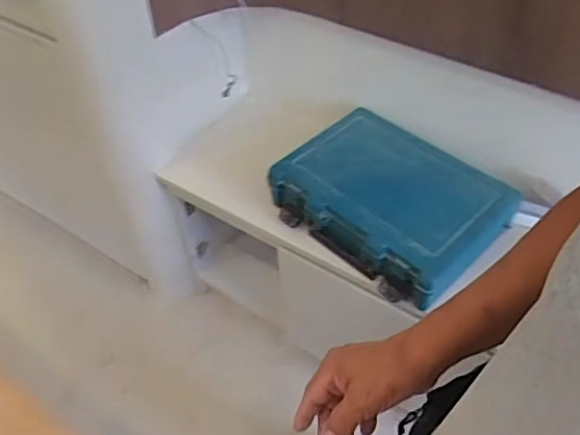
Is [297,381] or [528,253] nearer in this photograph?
[528,253]

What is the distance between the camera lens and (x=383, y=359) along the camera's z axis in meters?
0.514

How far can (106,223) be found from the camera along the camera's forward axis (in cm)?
158.9

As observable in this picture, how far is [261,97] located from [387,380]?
0.979 m

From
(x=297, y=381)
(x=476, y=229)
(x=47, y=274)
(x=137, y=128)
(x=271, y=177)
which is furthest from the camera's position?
(x=47, y=274)

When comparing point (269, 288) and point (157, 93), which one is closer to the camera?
point (157, 93)

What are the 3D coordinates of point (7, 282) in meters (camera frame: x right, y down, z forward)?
(-0.877, 0.202, 1.848)

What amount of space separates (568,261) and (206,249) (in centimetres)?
137.3

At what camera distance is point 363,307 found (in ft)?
3.943

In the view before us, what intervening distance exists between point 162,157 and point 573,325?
4.045ft

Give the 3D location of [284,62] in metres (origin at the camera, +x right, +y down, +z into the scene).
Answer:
(-0.012, -0.344, 1.321)

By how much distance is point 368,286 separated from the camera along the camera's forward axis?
1155mm

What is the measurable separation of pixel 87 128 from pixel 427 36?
75.6cm

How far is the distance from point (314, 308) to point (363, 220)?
21.2cm

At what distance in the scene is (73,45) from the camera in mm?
1178

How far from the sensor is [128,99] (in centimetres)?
129.6

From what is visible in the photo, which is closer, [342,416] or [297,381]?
[342,416]

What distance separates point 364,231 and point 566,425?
837 mm

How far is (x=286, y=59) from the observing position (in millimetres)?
1319

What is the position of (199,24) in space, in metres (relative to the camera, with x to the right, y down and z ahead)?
(-0.191, -0.407, 1.251)

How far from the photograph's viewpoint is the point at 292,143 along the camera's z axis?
4.727ft

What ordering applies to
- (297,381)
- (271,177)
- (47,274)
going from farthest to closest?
(47,274)
(297,381)
(271,177)

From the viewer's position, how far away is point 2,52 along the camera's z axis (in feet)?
4.237
